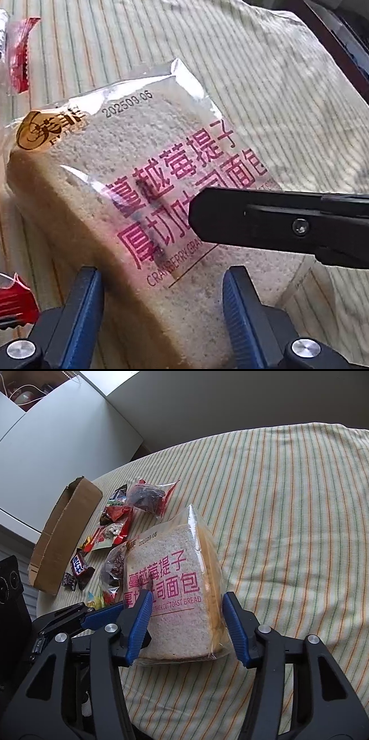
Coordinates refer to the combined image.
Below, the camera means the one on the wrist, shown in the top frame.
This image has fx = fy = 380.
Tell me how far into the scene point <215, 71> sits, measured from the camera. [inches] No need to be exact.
It's roughly 11 inches from the lens.
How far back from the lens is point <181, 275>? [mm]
It's roughly 122 millimetres from the lens.
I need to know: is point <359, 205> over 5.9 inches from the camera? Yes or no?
no
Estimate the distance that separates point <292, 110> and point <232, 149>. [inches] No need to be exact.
Close to 6 inches.
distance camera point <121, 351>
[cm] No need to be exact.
Close to 13 centimetres.
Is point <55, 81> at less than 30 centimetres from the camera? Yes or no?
yes
